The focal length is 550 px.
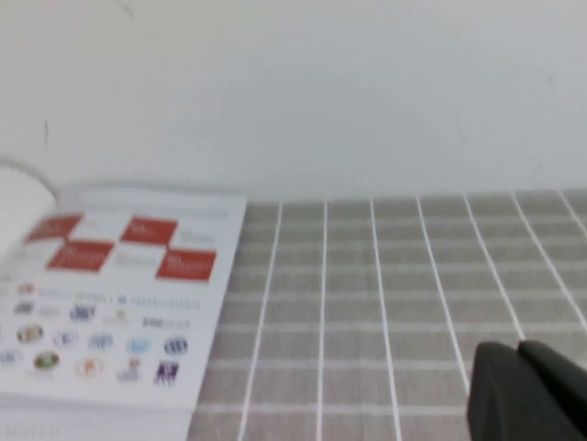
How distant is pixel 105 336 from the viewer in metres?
0.40

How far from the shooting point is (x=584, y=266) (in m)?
0.49

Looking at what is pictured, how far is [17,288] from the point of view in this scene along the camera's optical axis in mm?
437

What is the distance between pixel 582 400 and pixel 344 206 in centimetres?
50.9

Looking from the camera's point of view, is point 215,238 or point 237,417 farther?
point 215,238

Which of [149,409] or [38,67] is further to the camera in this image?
[38,67]

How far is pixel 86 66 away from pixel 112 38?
1.59 inches

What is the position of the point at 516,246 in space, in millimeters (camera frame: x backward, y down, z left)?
(-521, 13, -209)

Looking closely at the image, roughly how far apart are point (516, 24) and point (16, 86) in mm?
478

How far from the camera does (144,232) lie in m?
0.52

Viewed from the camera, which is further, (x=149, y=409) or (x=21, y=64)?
(x=21, y=64)

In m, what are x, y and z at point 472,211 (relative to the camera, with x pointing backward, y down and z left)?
(-0.579, -0.022, -0.188)

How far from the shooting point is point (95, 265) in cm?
47.1

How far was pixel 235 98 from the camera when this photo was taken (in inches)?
21.61

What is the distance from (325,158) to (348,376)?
267 mm

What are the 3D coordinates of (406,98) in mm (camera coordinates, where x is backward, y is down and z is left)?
(-545, -131, -112)

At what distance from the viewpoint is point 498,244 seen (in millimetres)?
525

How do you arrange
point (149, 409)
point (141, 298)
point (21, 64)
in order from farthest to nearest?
point (21, 64) → point (141, 298) → point (149, 409)

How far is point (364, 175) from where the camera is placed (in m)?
0.59

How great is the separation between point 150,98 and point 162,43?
57mm

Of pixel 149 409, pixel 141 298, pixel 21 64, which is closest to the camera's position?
pixel 149 409

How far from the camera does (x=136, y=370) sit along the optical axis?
366 mm

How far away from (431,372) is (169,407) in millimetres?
177
